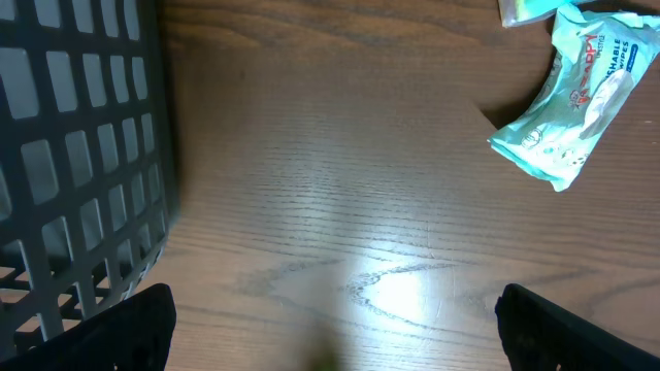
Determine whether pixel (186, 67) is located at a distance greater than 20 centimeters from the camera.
yes
